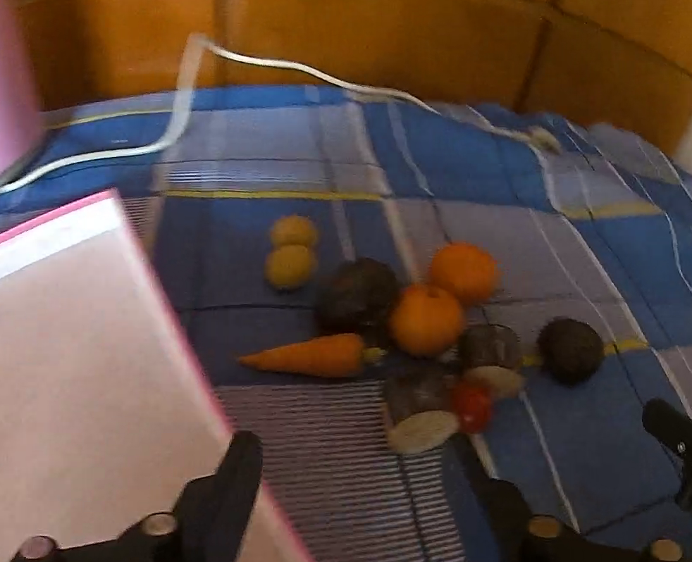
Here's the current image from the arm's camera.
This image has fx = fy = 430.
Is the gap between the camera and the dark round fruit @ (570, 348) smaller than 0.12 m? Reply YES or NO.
NO
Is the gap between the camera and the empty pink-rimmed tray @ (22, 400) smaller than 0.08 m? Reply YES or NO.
NO
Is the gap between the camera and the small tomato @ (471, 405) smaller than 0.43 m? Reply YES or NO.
YES
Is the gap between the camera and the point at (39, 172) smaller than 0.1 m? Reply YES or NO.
NO
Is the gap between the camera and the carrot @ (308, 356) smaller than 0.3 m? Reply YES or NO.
YES
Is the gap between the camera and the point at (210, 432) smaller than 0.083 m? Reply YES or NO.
NO
